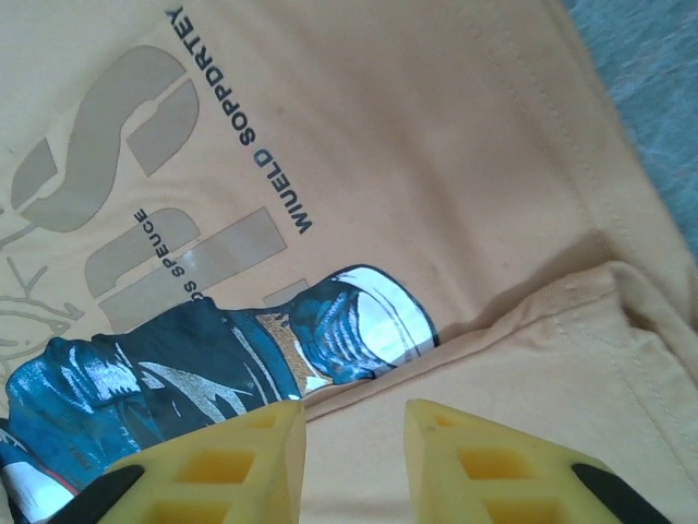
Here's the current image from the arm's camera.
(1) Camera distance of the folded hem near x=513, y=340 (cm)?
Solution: In camera coordinates, the folded hem near x=513, y=340 has a depth of 14.5 centimetres.
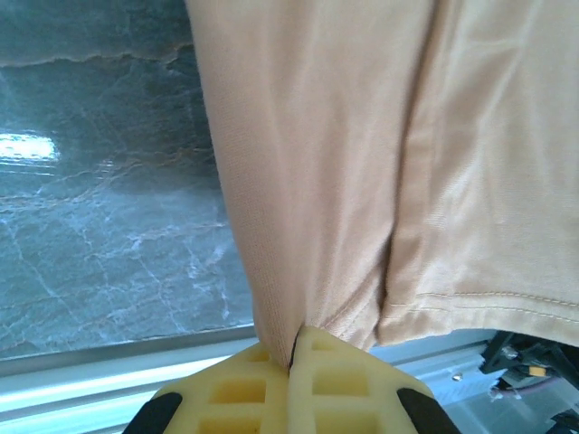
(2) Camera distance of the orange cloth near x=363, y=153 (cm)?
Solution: In camera coordinates, the orange cloth near x=363, y=153 has a depth of 15.3 centimetres.
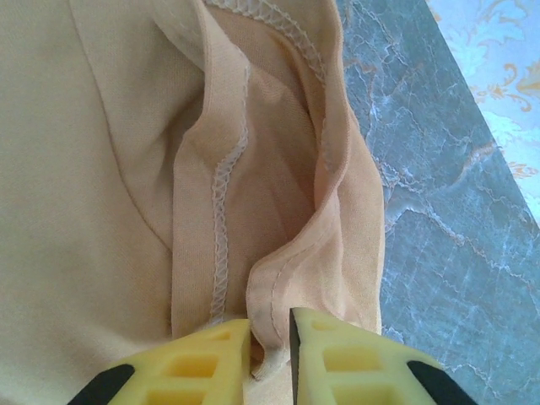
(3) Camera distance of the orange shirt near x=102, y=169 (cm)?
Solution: In camera coordinates, the orange shirt near x=102, y=169 has a depth of 8.7 centimetres.
